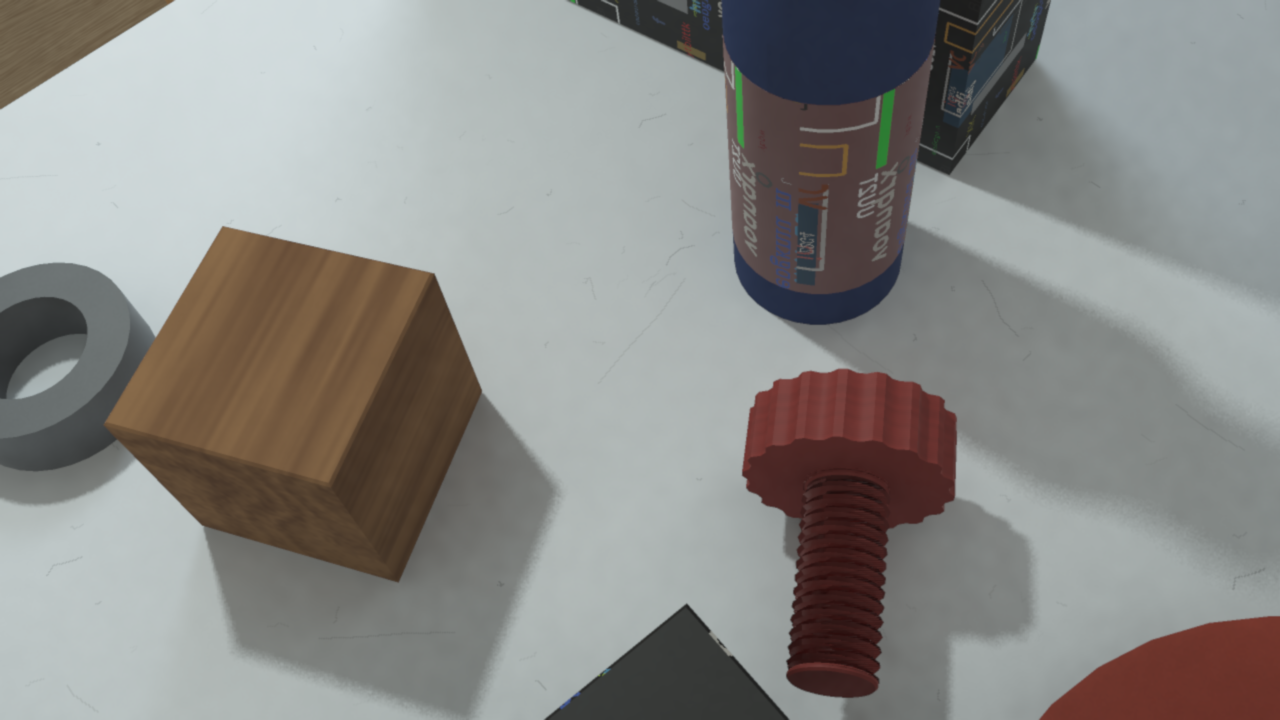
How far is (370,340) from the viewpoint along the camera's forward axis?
27.7 centimetres

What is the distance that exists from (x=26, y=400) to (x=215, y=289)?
7.4 cm

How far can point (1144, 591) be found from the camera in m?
0.289

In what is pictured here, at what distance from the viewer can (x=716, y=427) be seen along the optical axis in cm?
32.1

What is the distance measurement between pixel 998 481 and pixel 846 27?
4.83 inches

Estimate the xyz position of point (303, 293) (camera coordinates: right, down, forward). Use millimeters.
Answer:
(-77, -15, 285)

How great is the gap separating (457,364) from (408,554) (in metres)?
0.048

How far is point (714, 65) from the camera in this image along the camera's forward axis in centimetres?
38.4

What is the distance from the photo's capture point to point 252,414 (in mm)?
270

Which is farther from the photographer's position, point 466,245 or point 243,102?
point 243,102

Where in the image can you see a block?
(303, 400)

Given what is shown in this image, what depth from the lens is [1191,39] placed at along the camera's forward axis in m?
0.374

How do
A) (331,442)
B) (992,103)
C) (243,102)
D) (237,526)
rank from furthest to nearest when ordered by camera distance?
(243,102) > (992,103) > (237,526) > (331,442)

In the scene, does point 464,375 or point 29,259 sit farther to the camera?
point 29,259

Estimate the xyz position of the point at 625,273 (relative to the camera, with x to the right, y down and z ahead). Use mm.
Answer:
(-4, -24, 349)

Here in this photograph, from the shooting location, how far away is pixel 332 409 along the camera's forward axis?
0.269 m

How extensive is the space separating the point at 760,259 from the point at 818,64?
76 millimetres

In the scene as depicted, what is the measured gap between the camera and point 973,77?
0.326m
